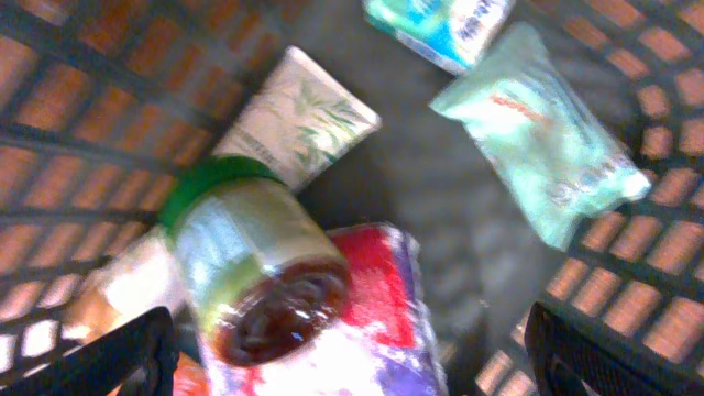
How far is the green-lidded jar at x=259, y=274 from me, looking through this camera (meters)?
0.132

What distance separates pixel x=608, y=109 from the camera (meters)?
0.230

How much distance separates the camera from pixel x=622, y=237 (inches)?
8.0

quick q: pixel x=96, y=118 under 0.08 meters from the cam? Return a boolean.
false

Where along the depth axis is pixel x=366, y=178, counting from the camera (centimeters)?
24.2

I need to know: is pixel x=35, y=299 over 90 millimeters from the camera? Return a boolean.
true

